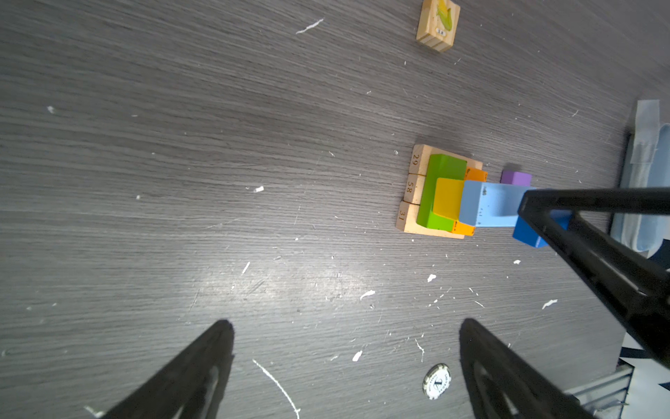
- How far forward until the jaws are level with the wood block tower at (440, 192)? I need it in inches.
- ~4.4 inches.
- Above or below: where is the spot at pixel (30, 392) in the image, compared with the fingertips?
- Below.
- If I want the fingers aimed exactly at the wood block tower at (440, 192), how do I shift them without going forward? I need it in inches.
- Right: 3.2 inches / up: 0.3 inches.
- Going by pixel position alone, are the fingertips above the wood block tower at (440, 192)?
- No.
